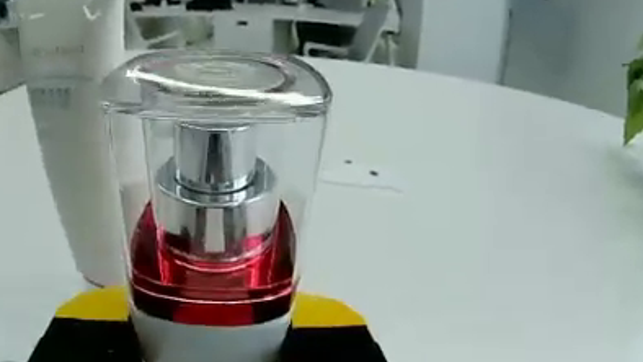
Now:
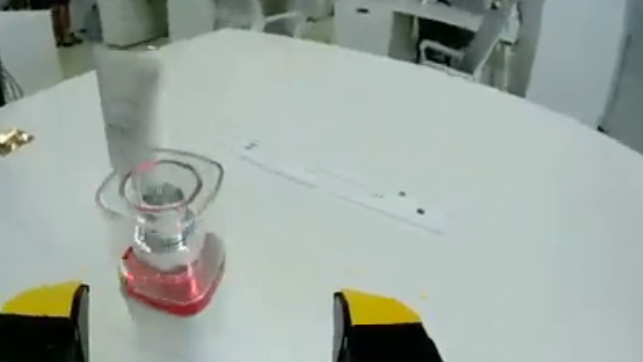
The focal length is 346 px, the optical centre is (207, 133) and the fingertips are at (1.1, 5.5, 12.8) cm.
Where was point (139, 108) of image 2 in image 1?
[87, 53]
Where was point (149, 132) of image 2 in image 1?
[102, 90]
